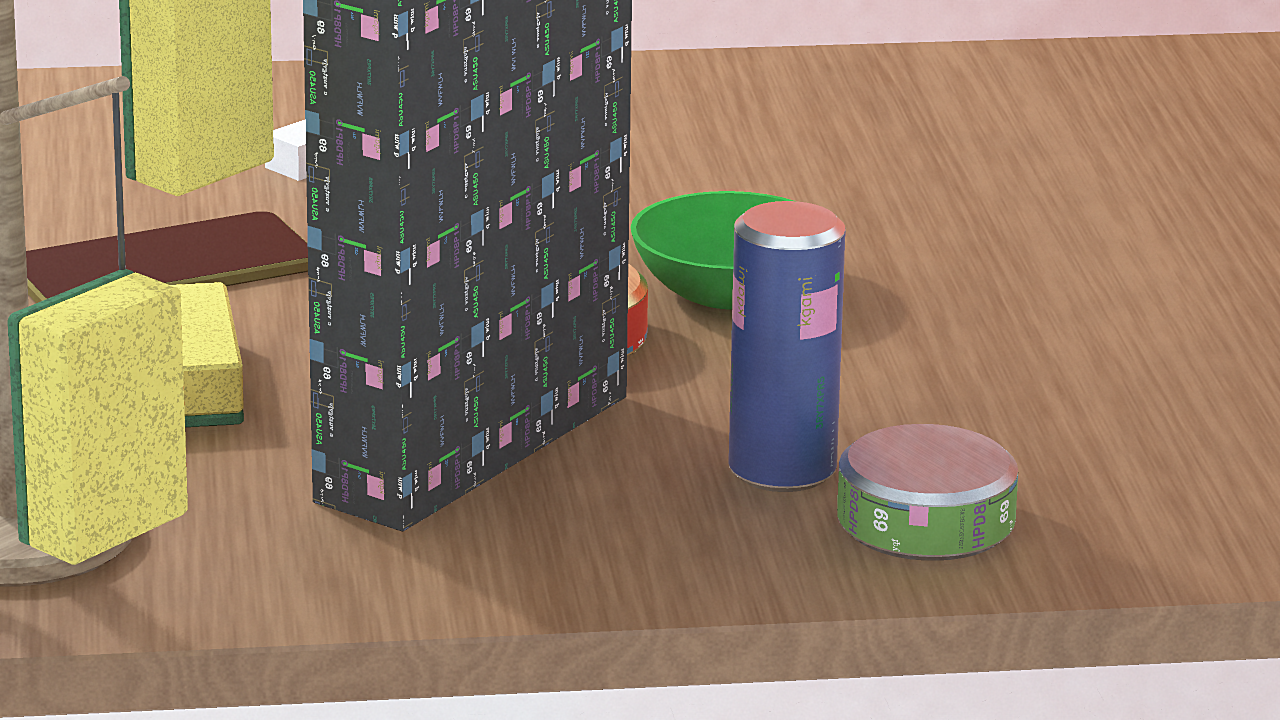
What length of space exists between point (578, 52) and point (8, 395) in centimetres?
31.9

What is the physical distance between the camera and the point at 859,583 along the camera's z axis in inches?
79.31

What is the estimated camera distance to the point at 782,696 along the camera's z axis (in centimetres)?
340.8

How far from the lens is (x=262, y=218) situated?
2.39 metres

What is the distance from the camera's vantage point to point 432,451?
206.0cm

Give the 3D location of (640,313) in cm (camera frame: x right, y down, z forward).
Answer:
(0.0, -2.4, 223.8)

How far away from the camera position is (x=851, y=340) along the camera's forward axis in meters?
2.27

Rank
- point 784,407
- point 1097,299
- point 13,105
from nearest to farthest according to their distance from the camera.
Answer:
point 13,105
point 784,407
point 1097,299

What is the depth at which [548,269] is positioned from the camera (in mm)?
2107

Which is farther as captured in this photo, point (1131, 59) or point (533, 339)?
point (1131, 59)

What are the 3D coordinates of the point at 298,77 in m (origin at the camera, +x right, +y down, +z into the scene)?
(-0.206, -0.170, 2.613)

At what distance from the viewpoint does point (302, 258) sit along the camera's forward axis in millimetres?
2337

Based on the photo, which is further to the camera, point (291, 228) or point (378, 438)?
point (291, 228)

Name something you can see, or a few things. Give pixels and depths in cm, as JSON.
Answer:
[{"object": "phone", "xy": [176, 255], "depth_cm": 233.9}, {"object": "can", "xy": [927, 492], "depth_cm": 202.3}]

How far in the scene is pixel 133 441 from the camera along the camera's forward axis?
1853 millimetres

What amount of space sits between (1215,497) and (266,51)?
51.1 cm

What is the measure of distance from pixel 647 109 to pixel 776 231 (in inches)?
20.88

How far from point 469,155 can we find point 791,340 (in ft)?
0.59
